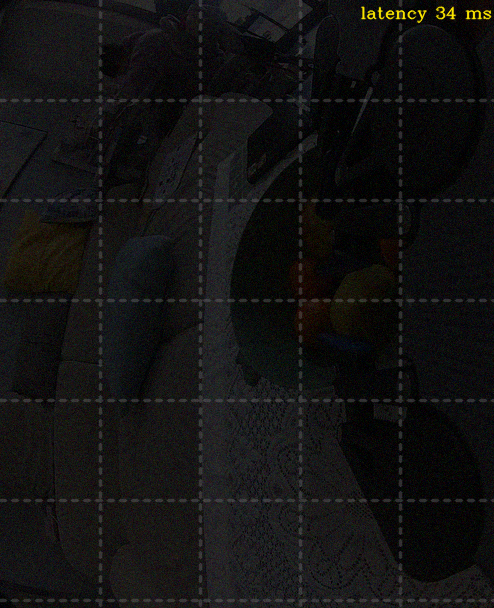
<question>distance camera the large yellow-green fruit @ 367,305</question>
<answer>0.168 m.</answer>
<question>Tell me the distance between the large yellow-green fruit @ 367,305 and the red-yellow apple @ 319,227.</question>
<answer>0.090 m.</answer>
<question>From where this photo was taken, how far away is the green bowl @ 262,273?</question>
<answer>0.277 m.</answer>
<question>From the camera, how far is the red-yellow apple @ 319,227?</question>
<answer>0.229 m.</answer>
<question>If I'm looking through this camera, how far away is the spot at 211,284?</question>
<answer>0.501 m.</answer>
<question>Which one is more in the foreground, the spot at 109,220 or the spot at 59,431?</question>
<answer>The spot at 59,431.</answer>
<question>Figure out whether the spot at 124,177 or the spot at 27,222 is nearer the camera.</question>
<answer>The spot at 27,222.</answer>
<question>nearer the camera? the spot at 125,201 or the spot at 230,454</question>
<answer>The spot at 230,454.</answer>
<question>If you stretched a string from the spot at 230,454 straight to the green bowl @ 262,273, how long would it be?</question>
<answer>0.242 m.</answer>
